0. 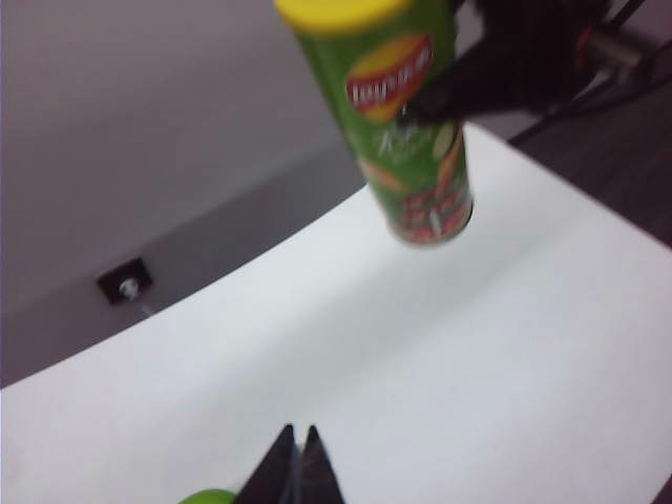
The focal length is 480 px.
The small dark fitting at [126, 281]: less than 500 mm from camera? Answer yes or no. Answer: no
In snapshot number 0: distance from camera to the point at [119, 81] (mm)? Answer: 666
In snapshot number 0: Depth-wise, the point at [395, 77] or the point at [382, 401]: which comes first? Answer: point at [395, 77]
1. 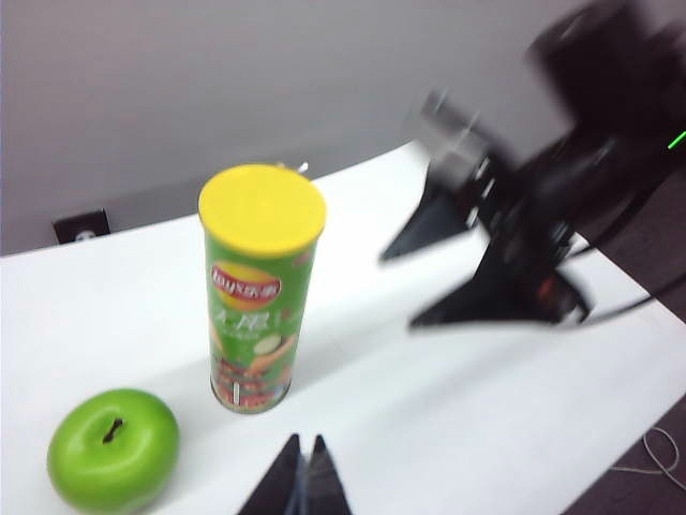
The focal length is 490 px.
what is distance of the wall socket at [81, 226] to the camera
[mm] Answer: 872
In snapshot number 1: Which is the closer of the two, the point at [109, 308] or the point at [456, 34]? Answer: point at [109, 308]
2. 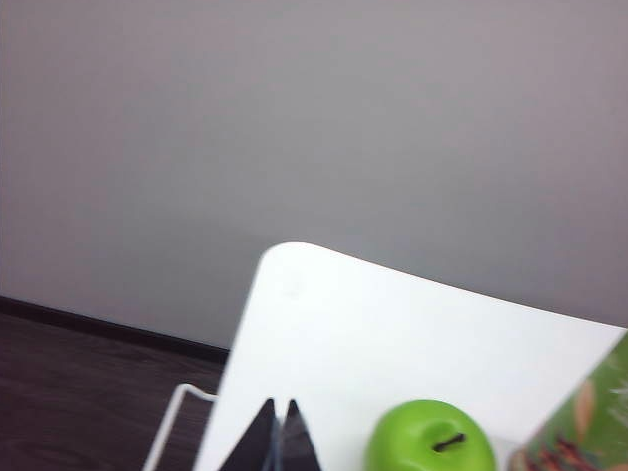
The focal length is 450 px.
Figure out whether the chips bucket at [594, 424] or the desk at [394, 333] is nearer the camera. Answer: chips bucket
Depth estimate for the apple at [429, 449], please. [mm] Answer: 267
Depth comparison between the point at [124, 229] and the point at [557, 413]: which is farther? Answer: point at [124, 229]
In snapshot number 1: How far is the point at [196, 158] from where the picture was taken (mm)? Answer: 908
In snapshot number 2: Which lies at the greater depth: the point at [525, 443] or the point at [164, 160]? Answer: point at [164, 160]
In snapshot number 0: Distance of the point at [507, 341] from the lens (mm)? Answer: 493
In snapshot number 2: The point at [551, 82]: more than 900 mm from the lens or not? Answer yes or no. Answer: no
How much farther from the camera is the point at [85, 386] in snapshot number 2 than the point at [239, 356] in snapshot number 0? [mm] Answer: 560
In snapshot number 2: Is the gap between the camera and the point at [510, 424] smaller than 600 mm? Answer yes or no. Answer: yes
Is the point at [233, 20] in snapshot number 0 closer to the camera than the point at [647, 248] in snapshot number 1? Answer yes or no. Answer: yes
